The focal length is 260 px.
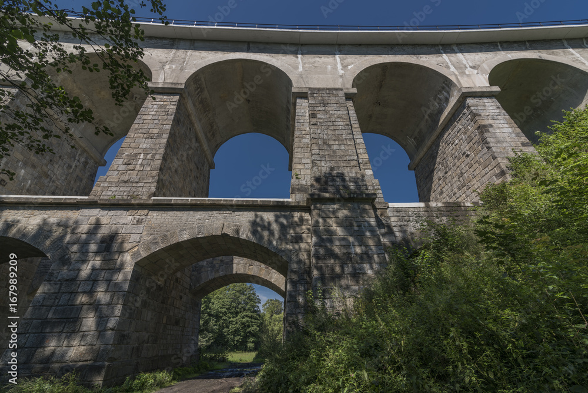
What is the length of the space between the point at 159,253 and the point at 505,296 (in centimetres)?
685

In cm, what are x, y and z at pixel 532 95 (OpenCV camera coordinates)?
(1164, -494, 1277)

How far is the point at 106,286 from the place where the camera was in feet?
19.5

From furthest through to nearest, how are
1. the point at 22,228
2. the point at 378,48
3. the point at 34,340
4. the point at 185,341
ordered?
the point at 378,48
the point at 185,341
the point at 22,228
the point at 34,340

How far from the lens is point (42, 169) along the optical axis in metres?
9.63

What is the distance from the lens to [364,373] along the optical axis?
314cm

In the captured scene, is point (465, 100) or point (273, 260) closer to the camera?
point (273, 260)

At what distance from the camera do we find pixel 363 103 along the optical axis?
12656 mm

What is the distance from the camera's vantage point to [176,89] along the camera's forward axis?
368 inches

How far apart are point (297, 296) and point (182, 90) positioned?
317 inches

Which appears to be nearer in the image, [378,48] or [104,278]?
[104,278]

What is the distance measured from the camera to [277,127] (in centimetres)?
1302

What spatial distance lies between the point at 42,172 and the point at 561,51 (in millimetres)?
21756

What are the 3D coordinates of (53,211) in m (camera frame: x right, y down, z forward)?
(-6.25, 0.40, 6.81)

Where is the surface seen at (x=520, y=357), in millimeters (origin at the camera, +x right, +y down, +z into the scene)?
(2329, 1649, 2688)

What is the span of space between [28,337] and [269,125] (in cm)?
1099

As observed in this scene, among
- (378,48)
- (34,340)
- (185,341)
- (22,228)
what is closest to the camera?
(34,340)

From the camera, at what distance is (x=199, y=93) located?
1066 cm

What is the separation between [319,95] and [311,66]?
193 cm

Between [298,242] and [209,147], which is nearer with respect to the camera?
[298,242]

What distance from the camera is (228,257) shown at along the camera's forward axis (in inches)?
436

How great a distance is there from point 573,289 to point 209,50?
40.9 feet

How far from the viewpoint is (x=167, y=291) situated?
8.17 m
